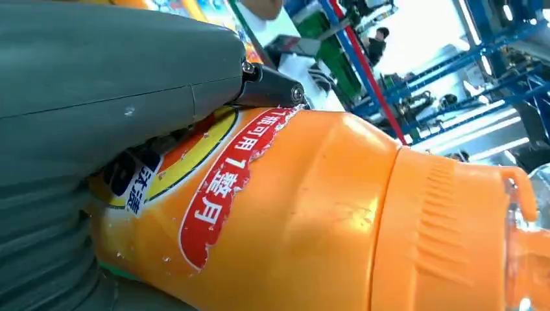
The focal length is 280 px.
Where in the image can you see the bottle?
(311, 214)

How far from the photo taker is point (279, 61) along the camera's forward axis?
857mm
